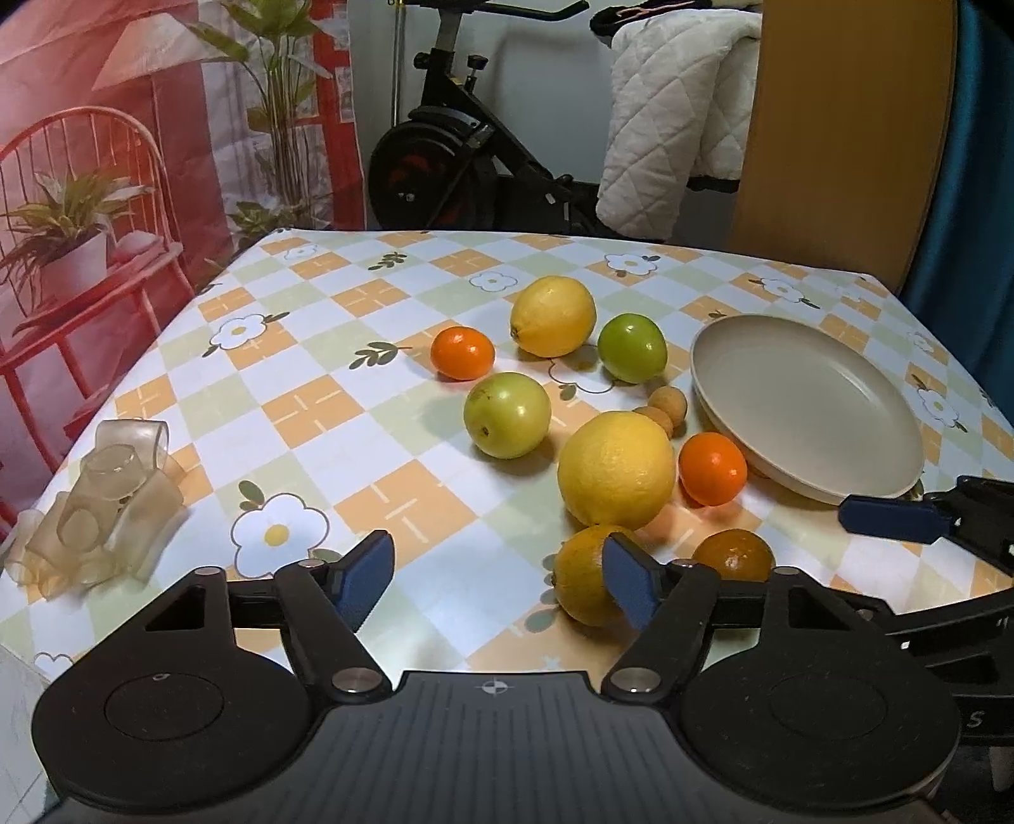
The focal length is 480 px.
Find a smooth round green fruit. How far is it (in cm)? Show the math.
Position in the image: (508, 413)
Edge pixels: (464, 415), (550, 415)
Size in pixels = 550 − 464 = 86 px
True size ≈ 4.5 cm
Distance = focal length × true size ÷ size in pixels = 480 × 4.5 ÷ 86 = 25.1 cm
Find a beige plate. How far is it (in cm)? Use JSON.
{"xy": [818, 419], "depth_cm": 28.7}
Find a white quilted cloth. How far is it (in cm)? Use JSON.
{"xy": [684, 70], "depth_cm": 59.7}
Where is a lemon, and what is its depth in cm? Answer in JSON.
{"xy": [618, 464], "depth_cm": 20.1}
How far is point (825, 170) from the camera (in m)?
0.50
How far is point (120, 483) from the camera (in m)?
0.20
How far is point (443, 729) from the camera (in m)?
0.05
